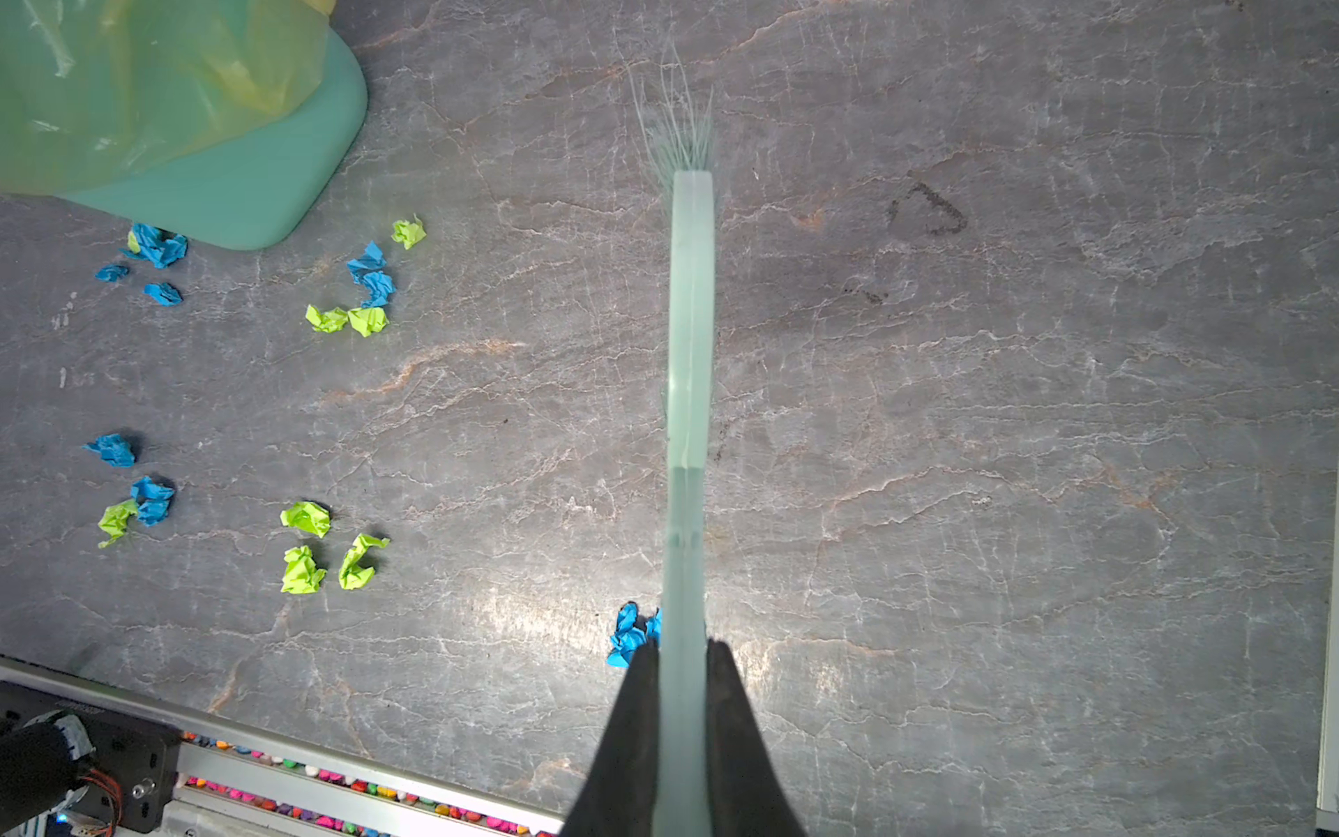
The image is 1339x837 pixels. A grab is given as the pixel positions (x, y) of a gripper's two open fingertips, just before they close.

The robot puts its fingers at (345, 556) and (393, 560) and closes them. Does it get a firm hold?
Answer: Yes

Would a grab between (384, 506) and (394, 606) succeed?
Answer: No

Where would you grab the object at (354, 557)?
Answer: [[345, 534], [391, 589]]

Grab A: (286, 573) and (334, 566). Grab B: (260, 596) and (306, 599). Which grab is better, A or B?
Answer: A

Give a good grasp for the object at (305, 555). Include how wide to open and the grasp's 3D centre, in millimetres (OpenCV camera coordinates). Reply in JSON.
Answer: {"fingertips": [[278, 532], [345, 599]], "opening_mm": 76, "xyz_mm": [-280, 116, 358]}

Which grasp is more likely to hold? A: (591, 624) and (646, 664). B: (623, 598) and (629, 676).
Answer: A

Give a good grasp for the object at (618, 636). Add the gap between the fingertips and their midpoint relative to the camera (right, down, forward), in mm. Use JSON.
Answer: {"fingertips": [[599, 629], [653, 644]], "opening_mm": 39, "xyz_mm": [-35, 149, 319]}

